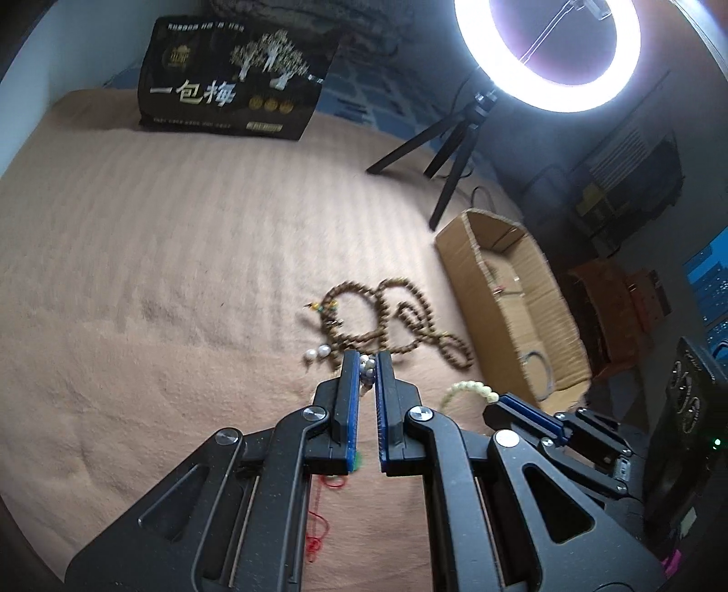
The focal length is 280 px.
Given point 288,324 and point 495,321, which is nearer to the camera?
point 288,324

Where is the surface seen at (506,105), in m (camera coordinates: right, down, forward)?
(0.908, -1.166, 1.349)

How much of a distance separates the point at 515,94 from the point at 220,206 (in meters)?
0.362

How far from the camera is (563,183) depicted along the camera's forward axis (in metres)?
1.530

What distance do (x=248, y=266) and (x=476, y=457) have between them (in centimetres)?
21.9

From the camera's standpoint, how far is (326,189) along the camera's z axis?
1.040ft

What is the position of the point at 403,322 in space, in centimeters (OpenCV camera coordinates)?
(3.8, 3.4, 27.0)

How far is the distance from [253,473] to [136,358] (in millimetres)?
159

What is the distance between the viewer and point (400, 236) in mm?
333

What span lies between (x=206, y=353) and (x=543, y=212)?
7.220 ft

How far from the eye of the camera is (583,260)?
1.797 m

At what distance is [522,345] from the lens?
333 millimetres

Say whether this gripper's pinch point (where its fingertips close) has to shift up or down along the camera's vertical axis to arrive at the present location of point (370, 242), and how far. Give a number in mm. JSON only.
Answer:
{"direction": "up", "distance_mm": 84}

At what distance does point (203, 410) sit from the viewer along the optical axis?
0.156 meters

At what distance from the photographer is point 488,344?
0.889ft

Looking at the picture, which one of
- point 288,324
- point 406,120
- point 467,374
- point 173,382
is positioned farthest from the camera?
point 406,120

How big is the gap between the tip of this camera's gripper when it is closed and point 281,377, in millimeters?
94

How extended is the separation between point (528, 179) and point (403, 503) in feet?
7.217

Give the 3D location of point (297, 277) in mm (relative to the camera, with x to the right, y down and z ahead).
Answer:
(-59, -9, 242)

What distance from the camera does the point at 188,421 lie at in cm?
14.7

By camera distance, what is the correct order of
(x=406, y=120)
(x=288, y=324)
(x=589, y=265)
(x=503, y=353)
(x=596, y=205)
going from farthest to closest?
1. (x=596, y=205)
2. (x=589, y=265)
3. (x=406, y=120)
4. (x=503, y=353)
5. (x=288, y=324)

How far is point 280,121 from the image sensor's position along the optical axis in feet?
0.999

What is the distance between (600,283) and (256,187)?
179.0 centimetres

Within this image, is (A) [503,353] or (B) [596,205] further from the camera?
(B) [596,205]

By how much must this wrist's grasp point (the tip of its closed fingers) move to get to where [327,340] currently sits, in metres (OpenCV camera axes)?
(-0.031, 0.009, 0.096)

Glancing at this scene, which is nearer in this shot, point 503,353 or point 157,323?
point 157,323

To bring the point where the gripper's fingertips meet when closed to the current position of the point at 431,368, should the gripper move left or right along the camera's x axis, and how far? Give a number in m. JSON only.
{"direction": "right", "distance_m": 0.064}
